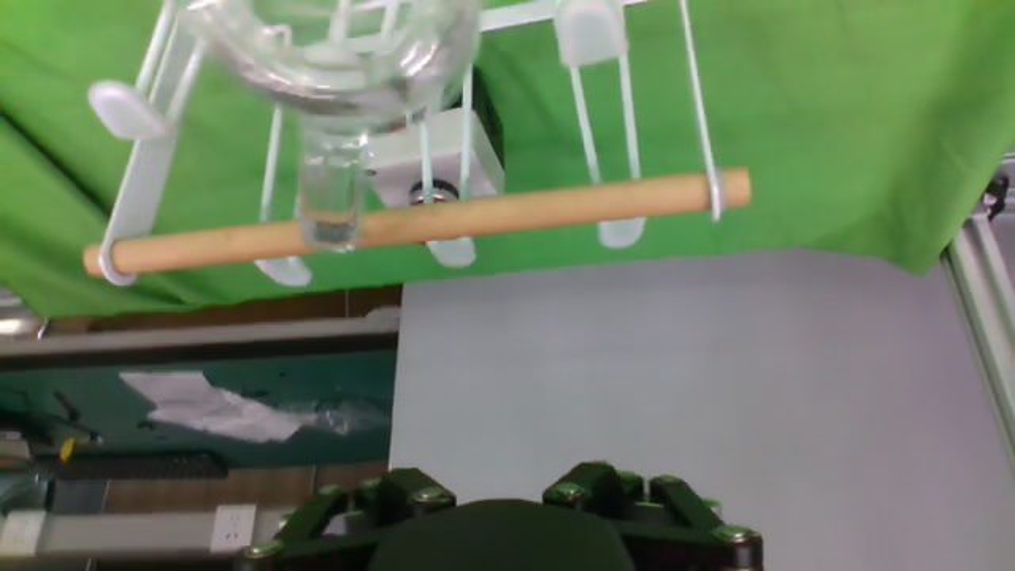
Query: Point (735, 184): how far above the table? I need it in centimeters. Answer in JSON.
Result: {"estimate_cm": 18.1}
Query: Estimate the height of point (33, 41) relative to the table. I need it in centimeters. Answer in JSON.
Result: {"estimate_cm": 0.0}
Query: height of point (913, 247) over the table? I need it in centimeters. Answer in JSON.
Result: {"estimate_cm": 3.9}
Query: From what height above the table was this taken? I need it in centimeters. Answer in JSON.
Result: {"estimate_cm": 34.2}
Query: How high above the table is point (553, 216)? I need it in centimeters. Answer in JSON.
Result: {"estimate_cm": 18.1}
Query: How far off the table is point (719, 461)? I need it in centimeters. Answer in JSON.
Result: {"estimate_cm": 12.1}
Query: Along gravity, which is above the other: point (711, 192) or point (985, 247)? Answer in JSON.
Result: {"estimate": "point (711, 192)"}
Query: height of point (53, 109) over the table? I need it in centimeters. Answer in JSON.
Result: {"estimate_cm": 0.0}
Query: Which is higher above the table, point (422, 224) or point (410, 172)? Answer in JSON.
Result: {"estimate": "point (422, 224)"}
